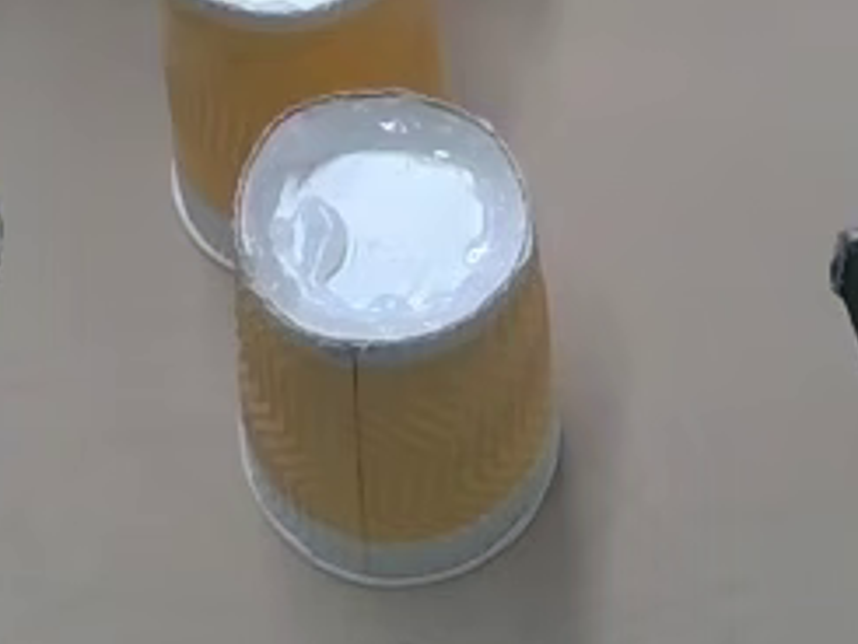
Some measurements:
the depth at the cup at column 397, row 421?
23.8 centimetres
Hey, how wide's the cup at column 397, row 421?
5.5 centimetres
